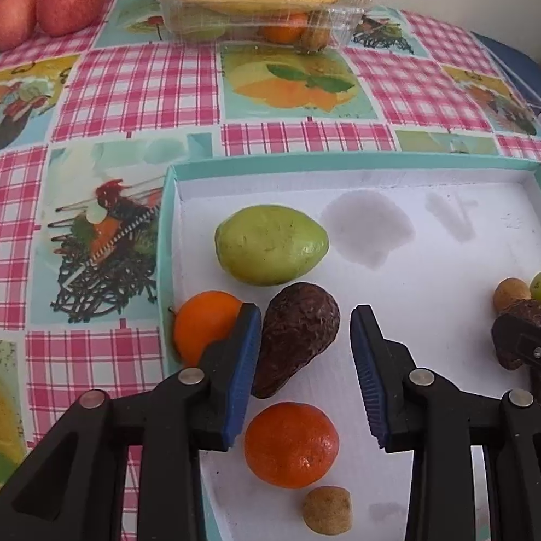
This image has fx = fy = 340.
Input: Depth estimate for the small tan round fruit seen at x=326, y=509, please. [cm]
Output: I'd estimate 10.3 centimeters.
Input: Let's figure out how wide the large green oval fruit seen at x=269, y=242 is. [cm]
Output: 3.6 centimeters wide.
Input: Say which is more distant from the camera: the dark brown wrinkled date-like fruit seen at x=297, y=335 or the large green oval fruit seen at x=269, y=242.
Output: My answer is the large green oval fruit.
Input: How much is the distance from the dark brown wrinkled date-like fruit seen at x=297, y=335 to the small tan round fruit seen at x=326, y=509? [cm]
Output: It comes to 8.2 centimeters.
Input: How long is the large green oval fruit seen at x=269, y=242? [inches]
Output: About 2.1 inches, I think.
